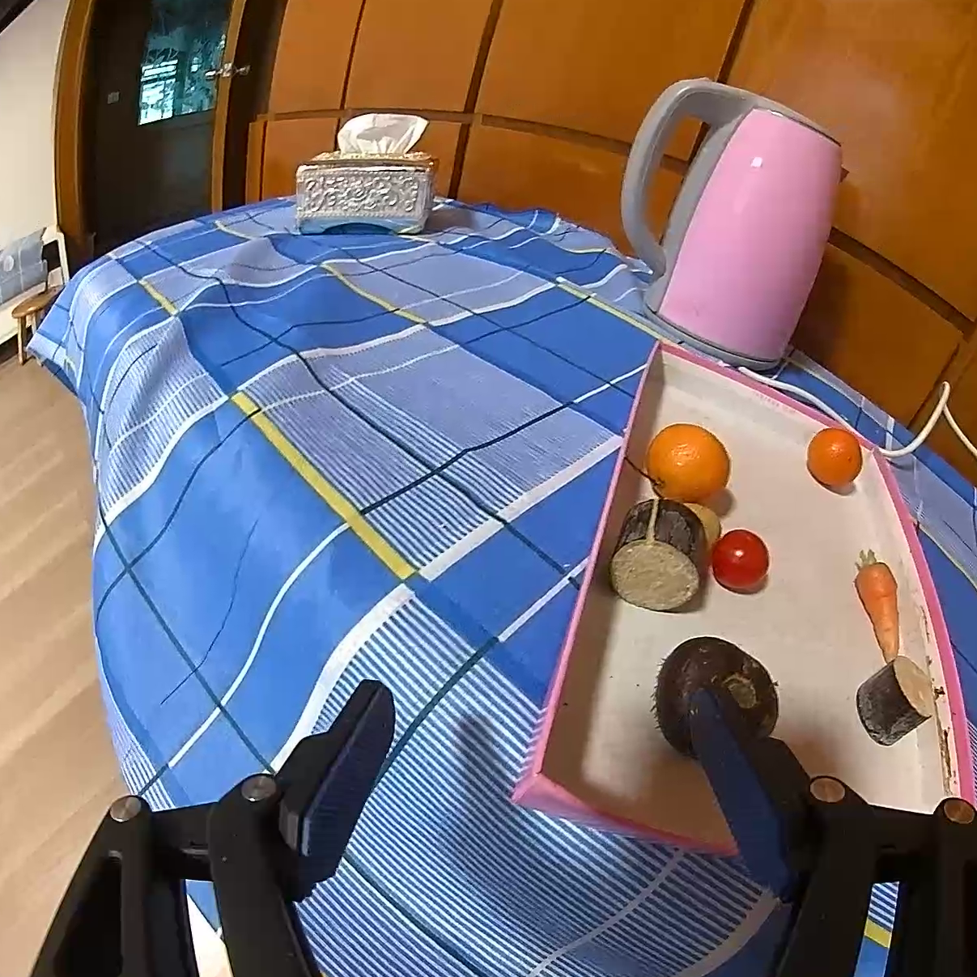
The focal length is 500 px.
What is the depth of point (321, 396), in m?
0.246
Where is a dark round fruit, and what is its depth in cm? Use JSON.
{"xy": [704, 662], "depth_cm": 15.6}
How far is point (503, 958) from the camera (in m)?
0.142
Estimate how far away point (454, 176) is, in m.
0.640
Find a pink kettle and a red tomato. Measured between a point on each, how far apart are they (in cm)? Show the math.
Pink kettle: at (736, 261), depth ≈ 33.1 cm
Red tomato: at (740, 556), depth ≈ 20.1 cm
Offset across the image ≈ 25.0 cm
Depth offset = 33.1 - 20.1 = 13.0 cm
Distance = √(offset across the image² + depth offset²) = √(25.0² + 13.0²) = 28.2 cm
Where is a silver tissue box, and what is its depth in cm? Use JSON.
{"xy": [384, 191], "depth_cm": 45.4}
